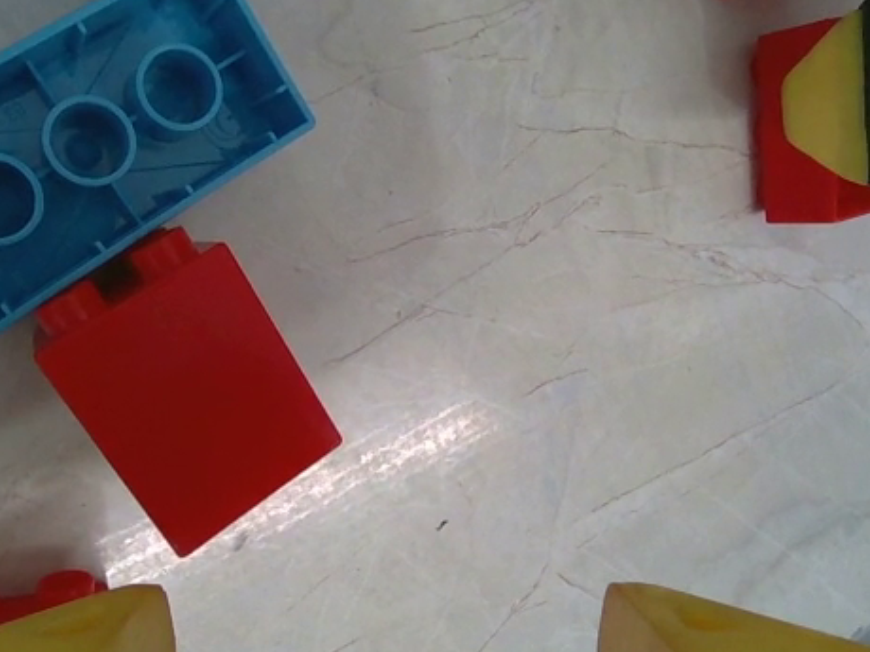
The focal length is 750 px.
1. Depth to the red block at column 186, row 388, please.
roughly 4.4 inches
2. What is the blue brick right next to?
The blue brick is right next to a red brick.
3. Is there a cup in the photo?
No, there isn't.
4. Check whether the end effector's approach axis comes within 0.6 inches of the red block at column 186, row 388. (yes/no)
no
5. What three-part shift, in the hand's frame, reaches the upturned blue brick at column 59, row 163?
1.9 inches left, 1.9 inches up, 1.6 inches forward
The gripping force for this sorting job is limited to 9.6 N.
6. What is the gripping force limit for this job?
The gripping force limit is 9.6 N.
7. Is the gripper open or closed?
The gripper is open.
